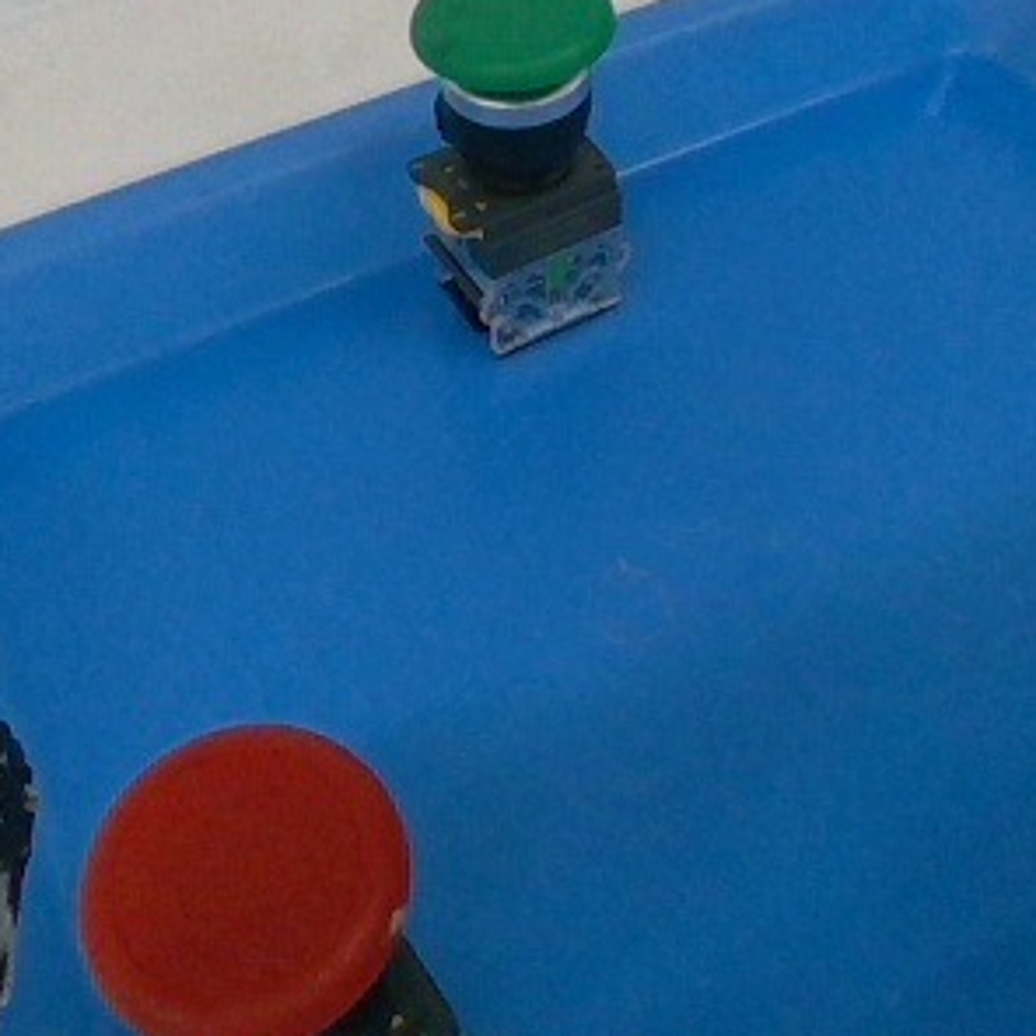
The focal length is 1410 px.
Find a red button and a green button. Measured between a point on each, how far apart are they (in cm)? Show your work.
Red button: pixel (243, 887), depth: about 16.0 cm
Green button: pixel (509, 26), depth: about 26.0 cm
Difference in the image plane: about 13.2 cm
Depth difference = 26.0 - 16.0 = 10.0 cm
Distance = sqrt(difference in the image plane^2 + depth difference^2) = sqrt(13.2^2 + 10.0^2) = 16.6 cm
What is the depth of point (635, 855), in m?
0.238
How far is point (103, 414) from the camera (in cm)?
30.6
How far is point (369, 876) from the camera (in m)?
0.161
